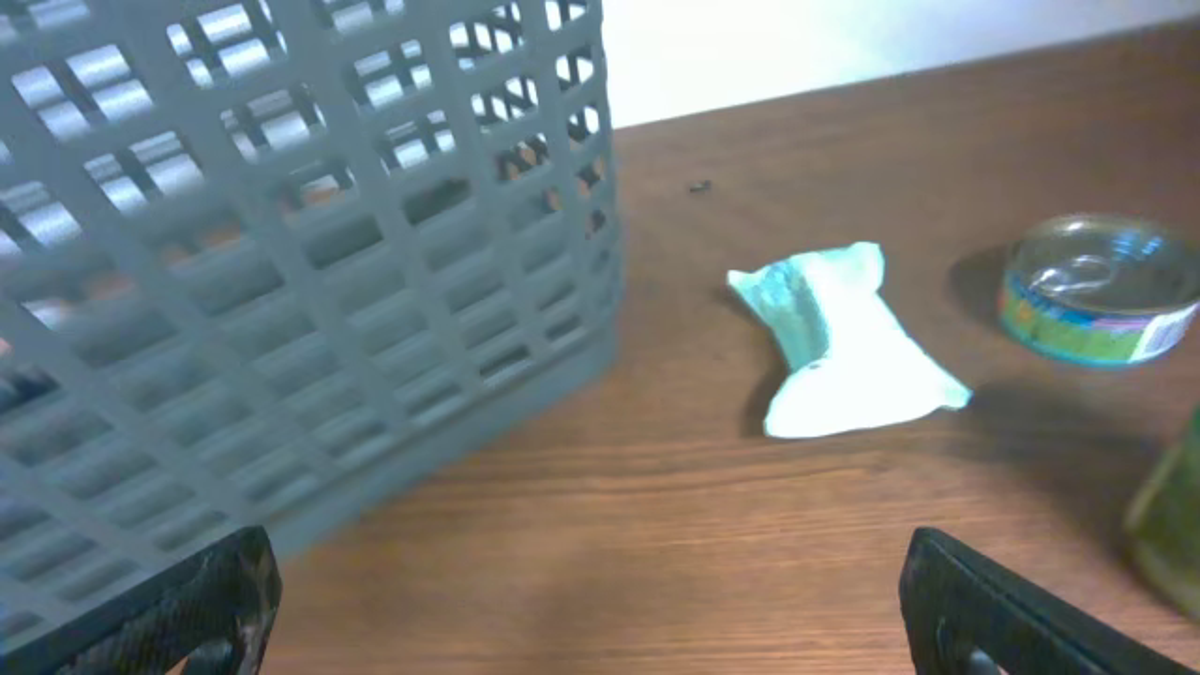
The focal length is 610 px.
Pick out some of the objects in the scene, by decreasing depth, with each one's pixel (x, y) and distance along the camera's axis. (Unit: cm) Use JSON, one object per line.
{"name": "tin can", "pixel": [1084, 289], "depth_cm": 27.6}
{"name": "gray plastic basket", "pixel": [282, 265], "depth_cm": 20.4}

